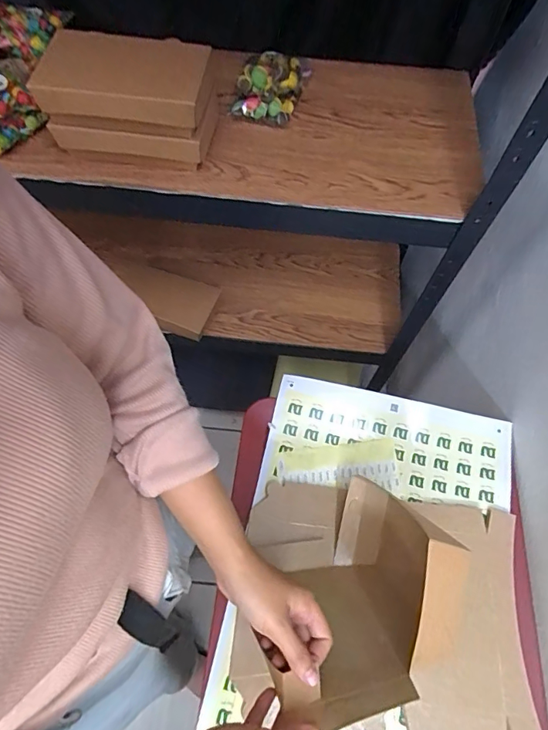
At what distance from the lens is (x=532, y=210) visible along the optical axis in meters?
0.724

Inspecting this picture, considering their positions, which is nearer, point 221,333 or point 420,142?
point 420,142

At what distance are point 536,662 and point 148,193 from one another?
71.5 cm

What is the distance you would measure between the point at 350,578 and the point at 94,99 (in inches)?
23.79

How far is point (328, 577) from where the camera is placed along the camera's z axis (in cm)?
52.8

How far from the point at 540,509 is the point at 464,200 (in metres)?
0.396

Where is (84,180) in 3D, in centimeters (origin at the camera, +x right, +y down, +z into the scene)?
(-23.2, -22.7, 55.3)

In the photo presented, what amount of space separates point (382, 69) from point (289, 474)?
2.002 ft

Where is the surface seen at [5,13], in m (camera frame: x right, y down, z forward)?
(-0.351, -0.459, 0.588)

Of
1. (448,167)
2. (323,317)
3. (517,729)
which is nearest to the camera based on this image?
(517,729)

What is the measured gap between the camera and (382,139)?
0.617m

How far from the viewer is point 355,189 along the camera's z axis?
0.570m

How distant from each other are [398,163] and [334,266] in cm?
38.3

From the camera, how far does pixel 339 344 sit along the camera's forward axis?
0.894 m

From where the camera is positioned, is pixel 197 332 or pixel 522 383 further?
pixel 197 332

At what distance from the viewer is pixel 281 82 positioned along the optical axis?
553 millimetres

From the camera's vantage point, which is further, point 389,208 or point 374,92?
point 374,92

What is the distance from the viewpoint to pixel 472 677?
1.655ft

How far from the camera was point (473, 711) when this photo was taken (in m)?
0.490

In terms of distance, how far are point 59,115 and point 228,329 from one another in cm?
46.5

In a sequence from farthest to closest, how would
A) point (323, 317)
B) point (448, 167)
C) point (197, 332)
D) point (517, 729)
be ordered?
1. point (323, 317)
2. point (197, 332)
3. point (448, 167)
4. point (517, 729)

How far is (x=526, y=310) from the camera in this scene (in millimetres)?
647

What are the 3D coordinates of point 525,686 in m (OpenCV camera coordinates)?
(0.279, 0.356, 0.500)
